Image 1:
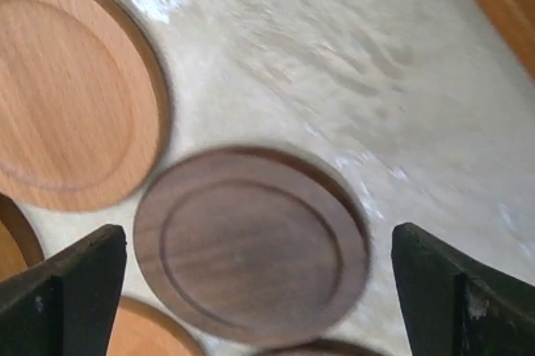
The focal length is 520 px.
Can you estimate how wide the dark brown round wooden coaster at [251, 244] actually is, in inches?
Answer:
3.5 inches.
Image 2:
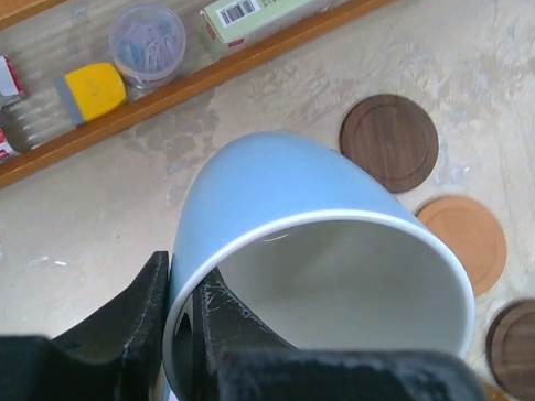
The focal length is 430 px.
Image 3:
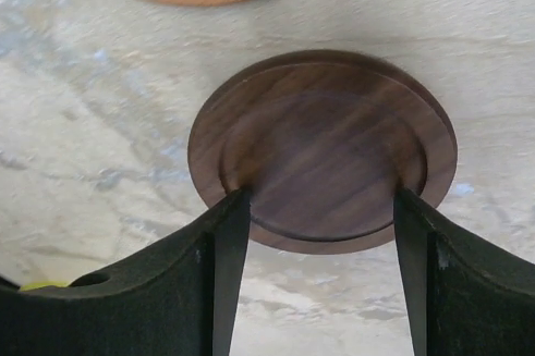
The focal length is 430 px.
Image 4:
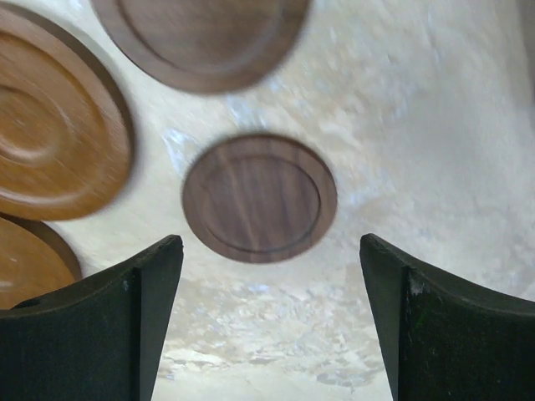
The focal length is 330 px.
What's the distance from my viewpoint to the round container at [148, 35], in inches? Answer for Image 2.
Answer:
13.8 inches.
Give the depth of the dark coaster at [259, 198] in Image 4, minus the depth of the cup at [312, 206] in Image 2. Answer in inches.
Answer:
3.4 inches.
